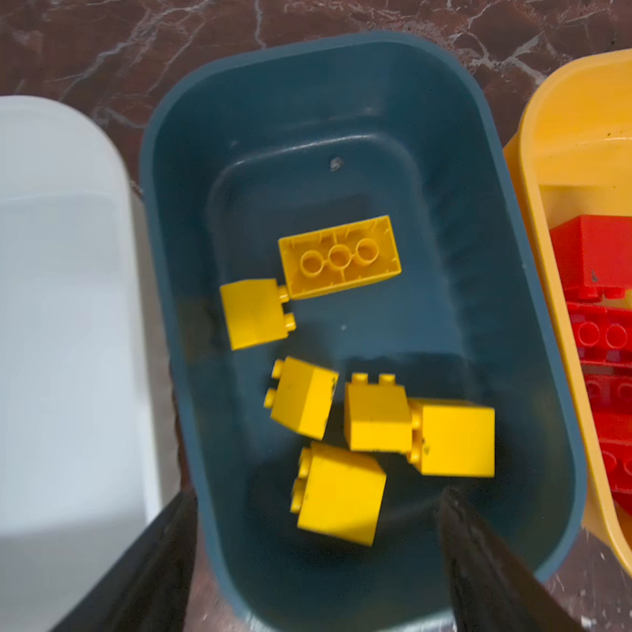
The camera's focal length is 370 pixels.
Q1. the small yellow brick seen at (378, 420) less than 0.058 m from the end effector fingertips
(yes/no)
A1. no

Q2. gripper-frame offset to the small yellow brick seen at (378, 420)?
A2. right by 0.034 m, then down by 0.046 m, then forward by 0.081 m

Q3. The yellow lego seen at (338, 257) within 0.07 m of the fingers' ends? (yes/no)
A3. no

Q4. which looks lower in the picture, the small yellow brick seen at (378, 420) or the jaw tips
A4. the jaw tips

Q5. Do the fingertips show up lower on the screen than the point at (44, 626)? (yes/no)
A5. no

